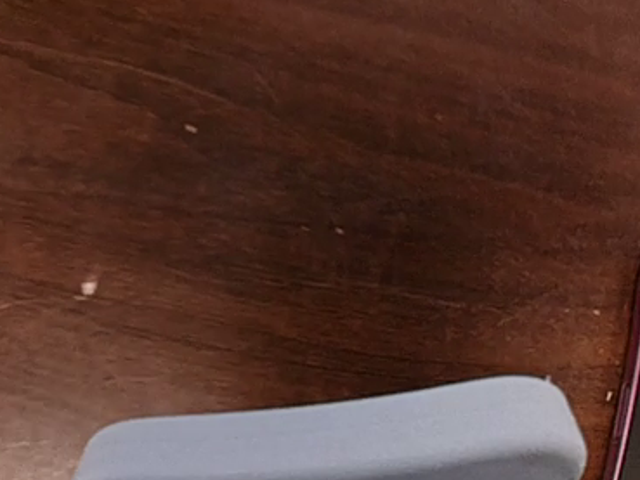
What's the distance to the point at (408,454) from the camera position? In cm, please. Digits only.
6.8

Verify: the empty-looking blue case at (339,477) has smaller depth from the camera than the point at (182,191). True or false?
True

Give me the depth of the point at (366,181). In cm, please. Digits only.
16.1

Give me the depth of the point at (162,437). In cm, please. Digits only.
7.2

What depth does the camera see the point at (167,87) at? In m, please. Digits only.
0.158

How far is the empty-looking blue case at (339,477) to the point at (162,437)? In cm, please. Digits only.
2.3

